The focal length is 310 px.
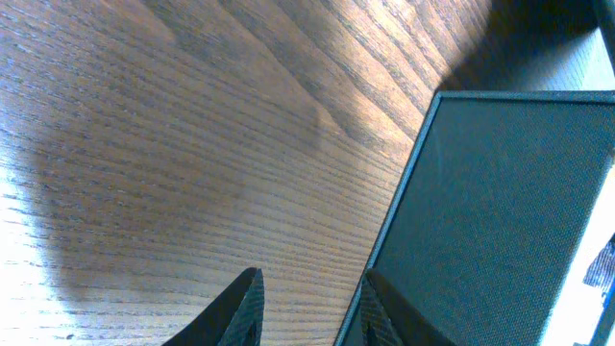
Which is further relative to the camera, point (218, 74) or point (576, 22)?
point (576, 22)

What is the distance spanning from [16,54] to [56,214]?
43 mm

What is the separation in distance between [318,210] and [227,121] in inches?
2.31

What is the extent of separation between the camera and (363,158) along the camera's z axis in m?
0.153

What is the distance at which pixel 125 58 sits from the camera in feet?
0.290

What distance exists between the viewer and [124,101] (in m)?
0.091

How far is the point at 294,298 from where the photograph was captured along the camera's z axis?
14.8 centimetres

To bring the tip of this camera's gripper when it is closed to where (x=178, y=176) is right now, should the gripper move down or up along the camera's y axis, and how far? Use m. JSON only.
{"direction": "up", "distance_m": 0.033}

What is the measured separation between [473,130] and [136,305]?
0.163m

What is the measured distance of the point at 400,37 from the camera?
0.149 m

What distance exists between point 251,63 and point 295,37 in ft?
0.069

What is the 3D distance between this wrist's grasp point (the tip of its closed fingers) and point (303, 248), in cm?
4.8

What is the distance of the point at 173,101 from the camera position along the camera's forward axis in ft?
0.323

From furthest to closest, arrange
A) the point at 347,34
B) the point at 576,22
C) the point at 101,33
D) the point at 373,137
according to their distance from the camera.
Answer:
the point at 576,22 → the point at 373,137 → the point at 347,34 → the point at 101,33

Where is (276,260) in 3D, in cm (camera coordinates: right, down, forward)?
(-1.5, 3.8, 13.6)

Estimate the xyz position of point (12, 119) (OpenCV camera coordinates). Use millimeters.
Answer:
(-75, -14, 78)

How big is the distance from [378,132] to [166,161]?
0.098 meters

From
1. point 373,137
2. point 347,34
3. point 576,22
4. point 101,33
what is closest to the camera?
point 101,33

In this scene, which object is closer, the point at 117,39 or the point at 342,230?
the point at 117,39

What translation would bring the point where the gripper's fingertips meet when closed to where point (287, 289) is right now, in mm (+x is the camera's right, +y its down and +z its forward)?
(-9, 20, 49)

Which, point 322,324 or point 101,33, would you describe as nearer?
point 101,33

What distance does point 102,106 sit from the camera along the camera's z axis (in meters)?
0.088

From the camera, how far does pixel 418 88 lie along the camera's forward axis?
0.165 meters

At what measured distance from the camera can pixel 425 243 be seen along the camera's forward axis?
0.157 metres

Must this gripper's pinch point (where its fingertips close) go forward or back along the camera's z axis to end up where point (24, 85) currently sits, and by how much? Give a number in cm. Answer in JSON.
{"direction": "back", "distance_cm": 1.7}

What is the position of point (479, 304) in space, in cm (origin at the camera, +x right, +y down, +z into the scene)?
(7.3, 5.6, 13.3)

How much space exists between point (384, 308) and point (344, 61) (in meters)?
0.101
